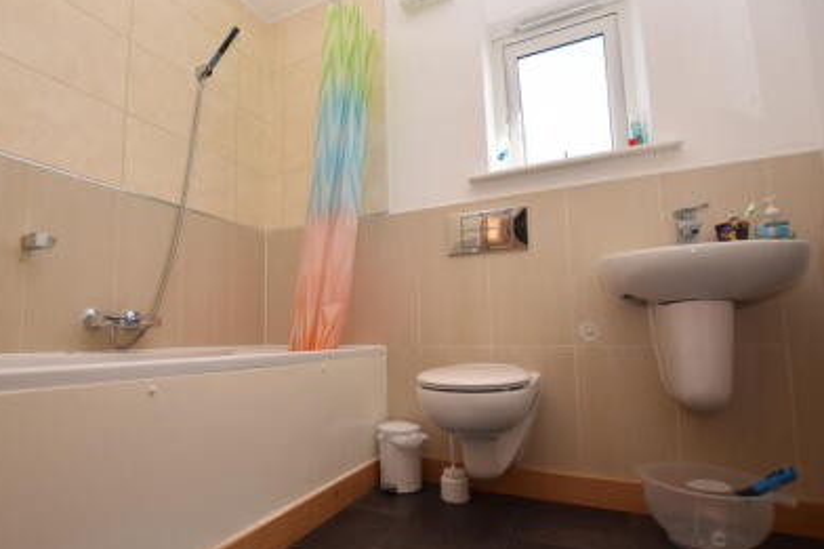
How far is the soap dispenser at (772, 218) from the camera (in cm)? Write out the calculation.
Edges: (771, 196), (771, 239)
Real span ≈ 12.2 cm
Span in the image = 239 − 196 = 43 px
Focal length ≈ 420 px
Depth = focal length × real span ÷ span in the image = 420 × 12.2 ÷ 43 = 119.2 cm
